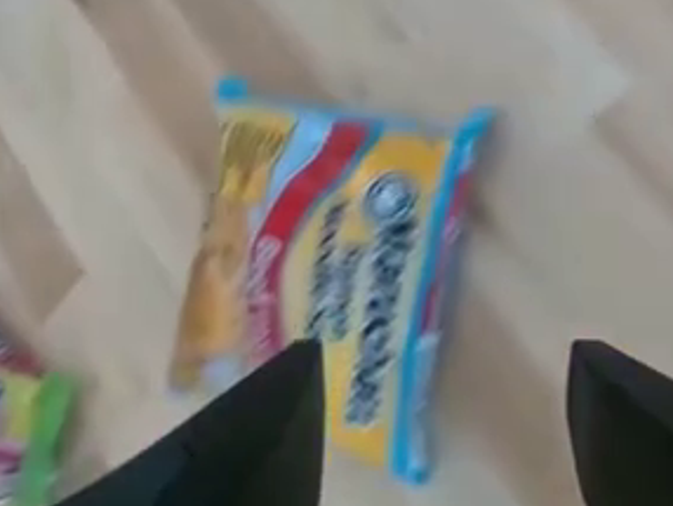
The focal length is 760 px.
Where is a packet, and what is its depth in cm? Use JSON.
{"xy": [325, 262], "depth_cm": 28.8}
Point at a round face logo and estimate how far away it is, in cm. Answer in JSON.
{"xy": [394, 194], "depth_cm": 28.0}
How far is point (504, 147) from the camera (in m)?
0.293
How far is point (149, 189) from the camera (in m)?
0.379
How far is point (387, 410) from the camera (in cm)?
28.8
